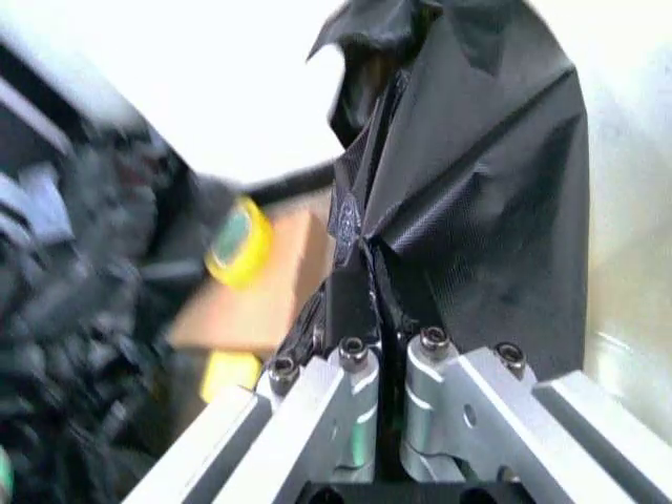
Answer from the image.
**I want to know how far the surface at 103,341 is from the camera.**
Maybe 619 millimeters.

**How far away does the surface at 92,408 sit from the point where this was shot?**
Estimated at 604 millimeters.

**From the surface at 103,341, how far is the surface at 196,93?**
approx 376 millimeters

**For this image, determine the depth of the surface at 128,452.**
Somewhere near 495 millimeters.

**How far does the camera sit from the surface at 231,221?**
I'd estimate 620 millimeters.

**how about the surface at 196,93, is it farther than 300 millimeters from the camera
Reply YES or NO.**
YES

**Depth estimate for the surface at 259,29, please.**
It's about 468 millimeters away.

